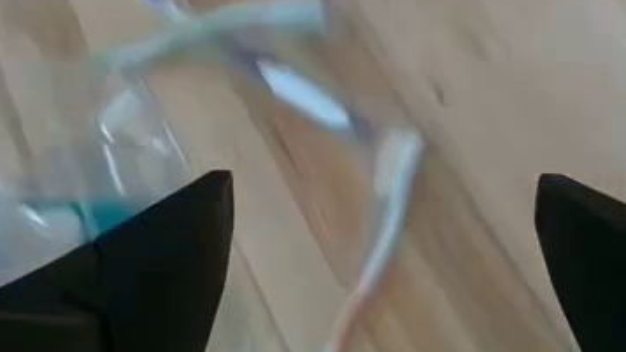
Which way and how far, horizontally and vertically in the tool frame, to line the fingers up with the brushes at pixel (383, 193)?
right: 13 mm and down: 80 mm

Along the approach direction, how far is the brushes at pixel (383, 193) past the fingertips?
140 mm

